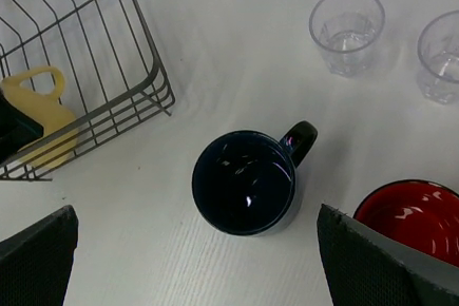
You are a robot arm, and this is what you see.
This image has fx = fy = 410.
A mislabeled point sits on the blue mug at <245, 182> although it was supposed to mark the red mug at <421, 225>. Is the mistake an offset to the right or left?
left
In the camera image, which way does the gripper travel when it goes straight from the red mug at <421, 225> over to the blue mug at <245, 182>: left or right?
left
